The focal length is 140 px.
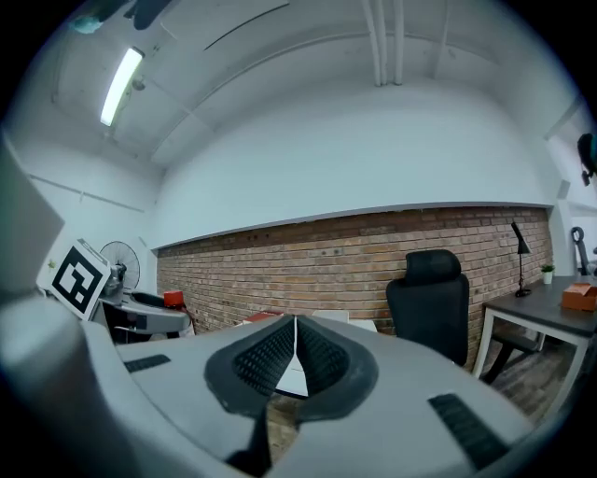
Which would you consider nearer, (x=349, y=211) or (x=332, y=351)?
(x=332, y=351)

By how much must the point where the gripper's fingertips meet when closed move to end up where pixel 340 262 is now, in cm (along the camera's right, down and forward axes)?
(27.2, 8.0, 76.2)

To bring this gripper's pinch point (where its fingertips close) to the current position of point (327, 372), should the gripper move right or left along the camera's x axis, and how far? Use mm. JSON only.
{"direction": "right", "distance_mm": 25}

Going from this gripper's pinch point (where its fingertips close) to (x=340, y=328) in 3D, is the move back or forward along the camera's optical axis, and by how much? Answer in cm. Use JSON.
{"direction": "back", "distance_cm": 1.9}

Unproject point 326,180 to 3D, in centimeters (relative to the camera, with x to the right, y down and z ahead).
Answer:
(17.1, -37.8, 82.0)

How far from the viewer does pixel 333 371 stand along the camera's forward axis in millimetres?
64

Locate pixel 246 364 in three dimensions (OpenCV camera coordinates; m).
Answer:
(-0.029, 0.067, 0.060)

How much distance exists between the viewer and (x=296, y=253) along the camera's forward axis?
0.980 m

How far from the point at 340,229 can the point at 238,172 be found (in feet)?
3.164

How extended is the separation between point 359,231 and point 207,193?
1398mm

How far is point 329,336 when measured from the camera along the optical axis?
0.253ft

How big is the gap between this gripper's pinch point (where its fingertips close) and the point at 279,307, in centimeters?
95.8

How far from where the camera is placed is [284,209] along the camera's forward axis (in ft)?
2.930

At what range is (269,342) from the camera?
0.079m

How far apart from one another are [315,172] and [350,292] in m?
0.794

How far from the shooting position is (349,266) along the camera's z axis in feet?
2.779

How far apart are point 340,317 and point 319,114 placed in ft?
4.720

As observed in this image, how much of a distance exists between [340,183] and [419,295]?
2.463 ft

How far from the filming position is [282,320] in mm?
100

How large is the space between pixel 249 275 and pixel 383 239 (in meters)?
1.010

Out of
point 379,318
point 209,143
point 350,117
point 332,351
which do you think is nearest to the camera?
point 332,351

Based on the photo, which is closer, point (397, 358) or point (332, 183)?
point (397, 358)

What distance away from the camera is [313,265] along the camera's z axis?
0.925 meters

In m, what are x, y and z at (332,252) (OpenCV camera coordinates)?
(0.216, 0.070, 0.897)

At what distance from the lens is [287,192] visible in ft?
2.944

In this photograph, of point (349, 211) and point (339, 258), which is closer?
point (349, 211)

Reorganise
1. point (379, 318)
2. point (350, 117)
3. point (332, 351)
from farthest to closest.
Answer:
point (350, 117) → point (379, 318) → point (332, 351)
